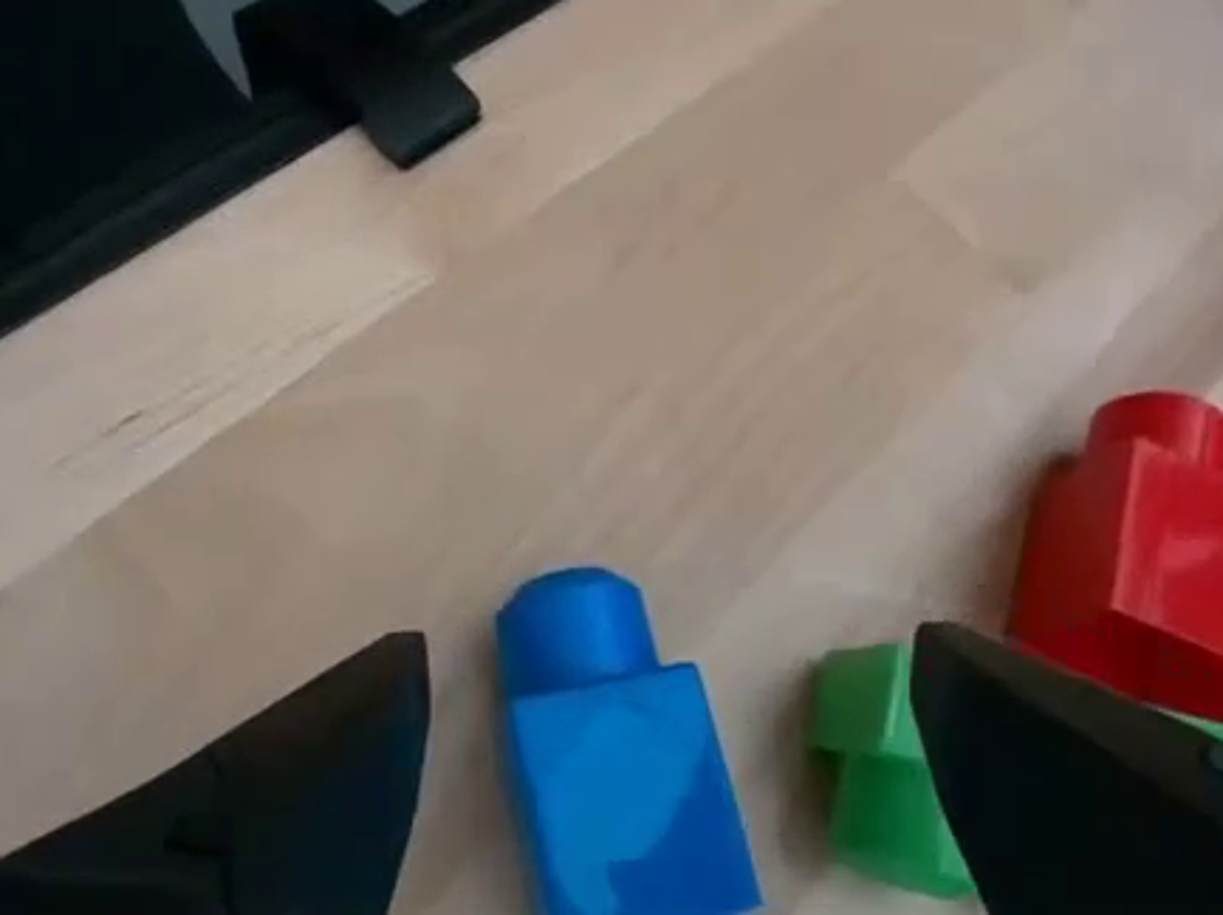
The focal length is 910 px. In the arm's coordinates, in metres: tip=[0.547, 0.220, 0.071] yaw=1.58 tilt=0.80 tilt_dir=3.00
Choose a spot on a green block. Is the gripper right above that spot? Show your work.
Green block: at (893, 763)
Spot straight below the gripper: (604, 730)
Gap right in the image ≈ 0.050 m
Gap up in the image ≈ -0.002 m
Image right, in the arm's axes = (cos(yaw), sin(yaw)) = (cos(1.58), sin(1.58)) = (-0.009, 1.000)
Image up, in the arm's axes = (-sin(yaw), cos(yaw)) = (-1.000, -0.009)
Move = gap right · image right + gap up · image up = 0.050 · (-0.009, 1.000) + (-0.002) · (-1.000, -0.009) = (0.002, 0.050) m
Goal = tip + move = (0.547, 0.220) + (0.002, 0.050) = (0.549, 0.270) m
Length of the move = √(0.002² + 0.050²) = 0.050 m
Lined up (within 0.02 m)? 0.050 ≥ 0.02, so no
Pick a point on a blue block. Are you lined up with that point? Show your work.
Blue block: at (622, 763)
Spot straight below the gripper: (604, 730)
Gap right in the image ≈ 0.003 m
Gap up in the image ≈ -0.005 m
Image right, in the arm's axes = (cos(yaw), sin(yaw)) = (cos(1.58), sin(1.58)) = (-0.009, 1.000)
Image up, in the arm's axes = (-sin(yaw), cos(yaw)) = (-1.000, -0.009)
Move = gap right · image right + gap up · image up = 0.003 · (-0.009, 1.000) + (-0.005) · (-1.000, -0.009) = (0.005, 0.003) m
Goal = tip + move = (0.547, 0.220) + (0.005, 0.003) = (0.552, 0.223) m
Length of the move = √(0.005² + 0.003²) = 0.006 m
Lined up (within 0.02 m)? 0.006 < 0.02, so yes
